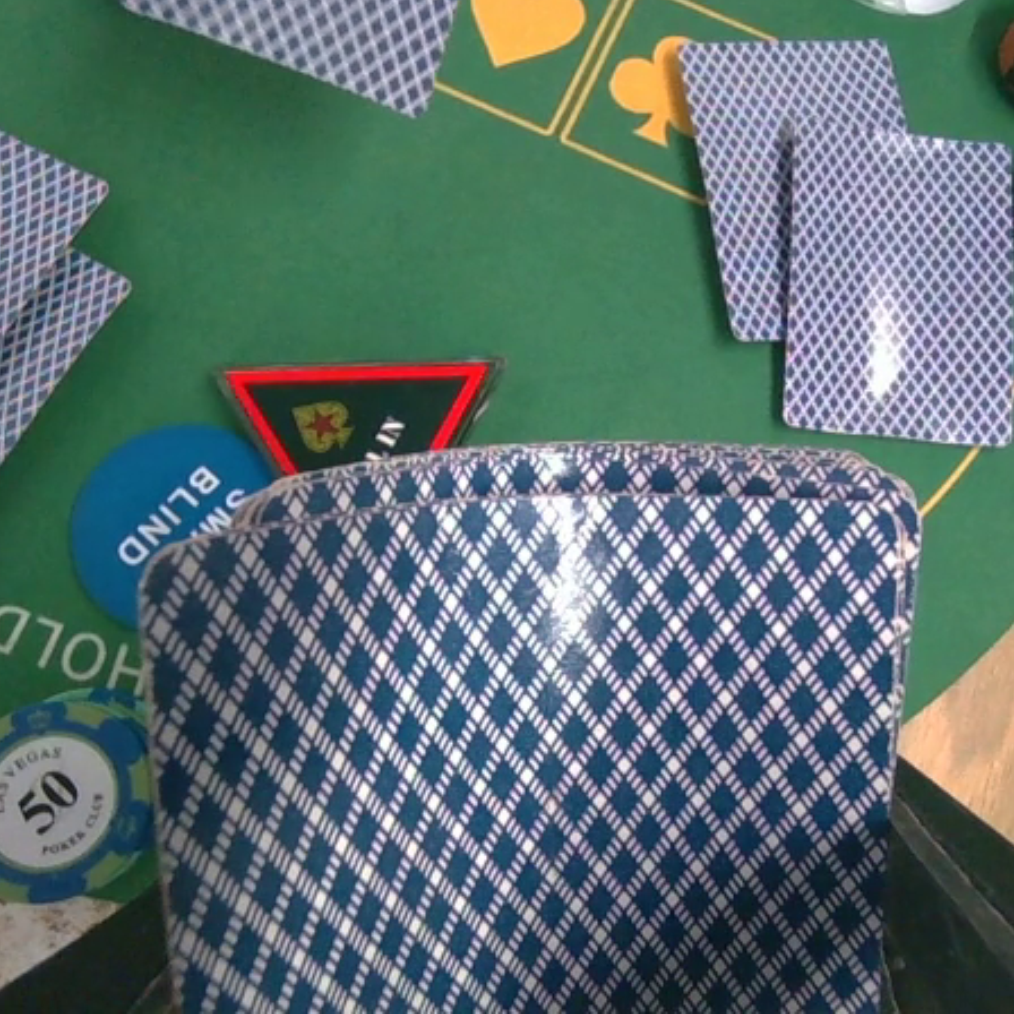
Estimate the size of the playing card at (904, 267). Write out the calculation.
True size ≈ 8.3 cm
Endpoints: (896, 436), (911, 136)
Size in pixels = √((911 − 896)² + (436 − 136)²) = 300 px
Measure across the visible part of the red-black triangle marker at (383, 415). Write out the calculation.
True size ≈ 5.2 cm
Endpoints: (247, 421), (477, 412)
Size in pixels = √((477 − 247)² + (421 − 412)²) = 230 px
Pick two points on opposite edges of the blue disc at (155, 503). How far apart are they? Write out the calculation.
True size ≈ 4.6 cm
Endpoints: (82, 582), (224, 430)
Size in pixels = √((224 − 82)² + (582 − 430)²) = 208 px
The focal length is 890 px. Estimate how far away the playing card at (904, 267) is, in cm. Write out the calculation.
Depth = focal length × true size / size in pixels = 890 × 8.3 / 300 = 24.6 cm
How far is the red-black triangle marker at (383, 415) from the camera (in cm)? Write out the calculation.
Depth = focal length × true size / size in pixels = 890 × 5.2 / 230 = 20.1 cm
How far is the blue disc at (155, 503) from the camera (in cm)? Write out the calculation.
Depth = focal length × true size / size in pixels = 890 × 4.6 / 208 = 19.7 cm
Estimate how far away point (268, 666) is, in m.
0.062
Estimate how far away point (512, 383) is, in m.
0.221
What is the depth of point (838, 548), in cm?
6.9
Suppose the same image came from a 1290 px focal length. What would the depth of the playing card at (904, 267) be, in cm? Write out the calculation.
Depth = focal length × true size / size in pixels = 1290 × 8.3 / 300 = 35.7 cm
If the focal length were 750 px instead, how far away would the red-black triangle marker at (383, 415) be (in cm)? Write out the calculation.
Depth = focal length × true size / size in pixels = 750 × 5.2 / 230 = 17.0 cm
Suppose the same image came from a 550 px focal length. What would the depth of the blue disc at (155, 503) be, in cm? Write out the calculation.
Depth = focal length × true size / size in pixels = 550 × 4.6 / 208 = 12.2 cm
